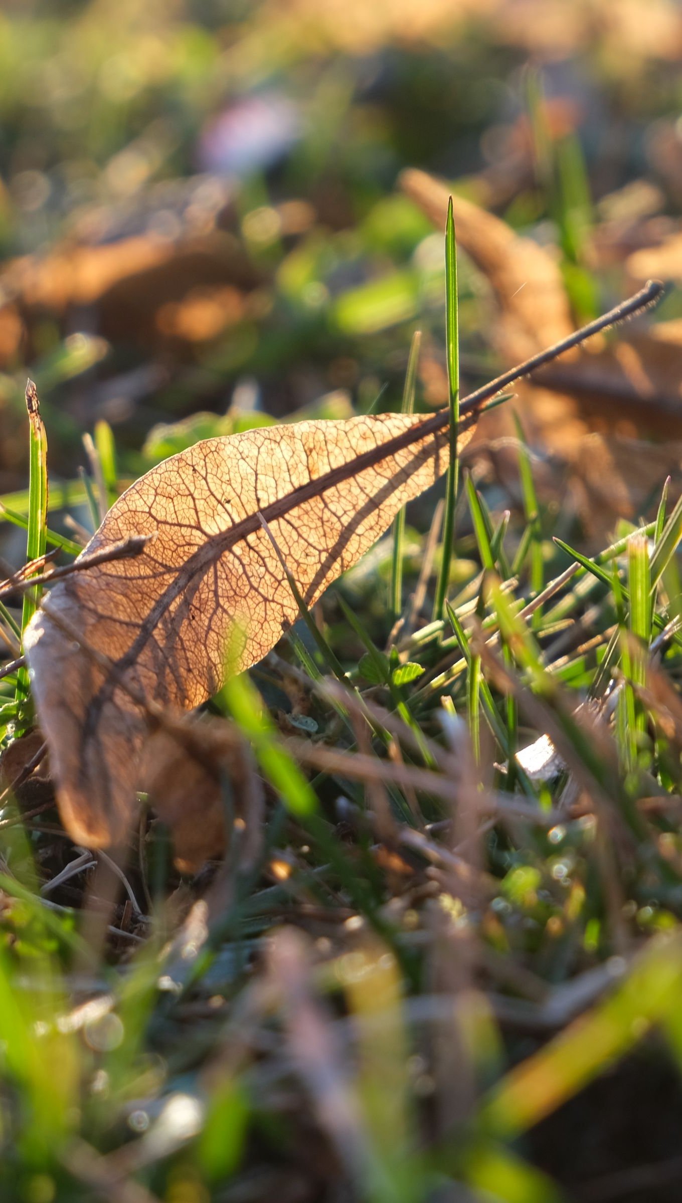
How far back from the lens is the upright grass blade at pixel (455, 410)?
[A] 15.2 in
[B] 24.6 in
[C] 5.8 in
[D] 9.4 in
[C]
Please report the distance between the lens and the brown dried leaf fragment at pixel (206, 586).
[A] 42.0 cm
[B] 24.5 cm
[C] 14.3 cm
[C]
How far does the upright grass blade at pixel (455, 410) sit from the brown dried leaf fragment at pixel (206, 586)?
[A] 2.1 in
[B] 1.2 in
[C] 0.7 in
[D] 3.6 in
[B]
